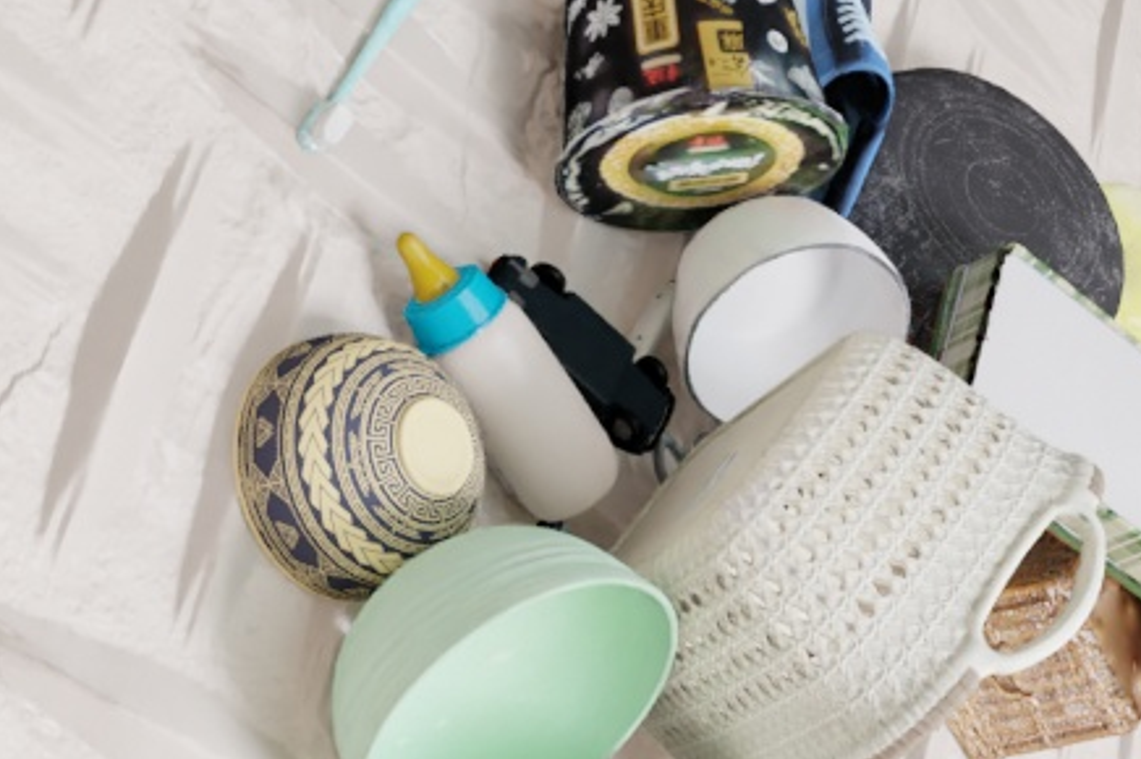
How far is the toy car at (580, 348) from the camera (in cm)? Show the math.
Opposite edges: (509, 253), (656, 451)
Actual span across the line of sight ≈ 11.3 cm
Span in pixels = √((656 - 509)² + (451 - 253)²) = 247 px
Focal length ≈ 2400 px
Distance = focal length × actual span / span in pixels = 2400 × 11.3 / 247 = 109.8 cm
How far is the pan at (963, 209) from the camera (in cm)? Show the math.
Opposite edges: (930, 67), (930, 352)
Actual span across the line of sight ≈ 15.1 cm
Span in pixels = 352 - 67 = 285 px
Distance = focal length × actual span / span in pixels = 2400 × 15.1 / 285 = 127.2 cm
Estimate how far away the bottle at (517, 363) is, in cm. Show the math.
Opposite edges: (402, 233), (588, 511)
Actual span across the line of sight ≈ 14.7 cm
Span in pixels = √((588 - 402)² + (511 - 233)²) = 334 px
Distance = focal length × actual span / span in pixels = 2400 × 14.7 / 334 = 105.6 cm
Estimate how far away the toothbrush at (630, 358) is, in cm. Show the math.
Opposite edges: (535, 268), (665, 476)
Actual span across the line of sight ≈ 11.6 cm
Span in pixels = √((665 - 535)² + (476 - 268)²) = 245 px
Distance = focal length × actual span / span in pixels = 2400 × 11.6 / 245 = 113.6 cm
